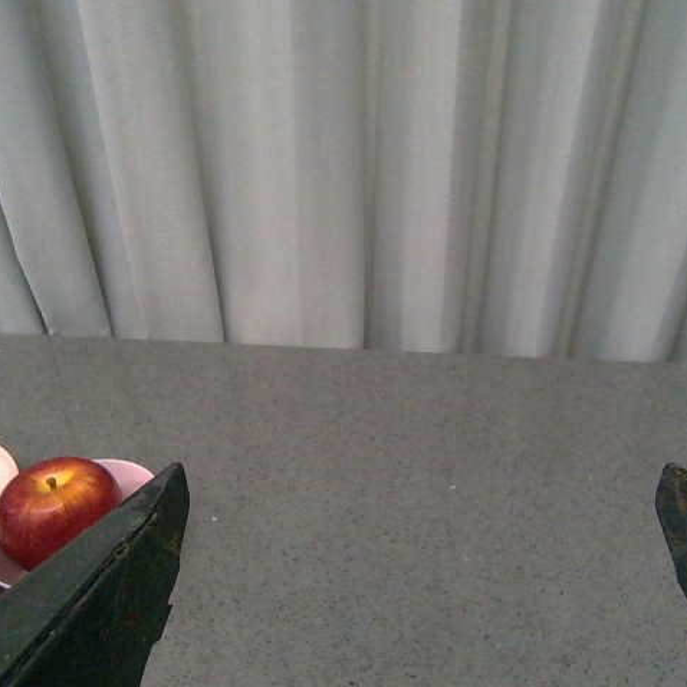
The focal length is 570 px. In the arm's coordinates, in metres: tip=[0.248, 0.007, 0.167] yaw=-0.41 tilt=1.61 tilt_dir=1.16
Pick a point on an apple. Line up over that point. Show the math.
Apple: at (52, 500)
Going straight down, the gripper lands: below the image
Gap right in the image ~ -0.219 m
Gap up in the image ~ 0.209 m
Image right, in the arm's axes = (cos(yaw), sin(yaw)) = (cos(-0.41), sin(-0.41)) = (0.917, -0.399)
Image up, in the arm's axes = (-sin(yaw), cos(yaw)) = (0.399, 0.917)
Move = gap right * image right + gap up * image up = -0.219 * (0.917, -0.399) + 0.209 * (0.399, 0.917) = (-0.117, 0.279) m
New position = tip + move = (0.248, 0.007) + (-0.117, 0.279) = (0.131, 0.286) m
Distance to move = sqrt((-0.117)**2 + 0.279**2) = 0.303 m
Lined up before moving (within 0.02 m)? 0.303 >= 0.02, so no
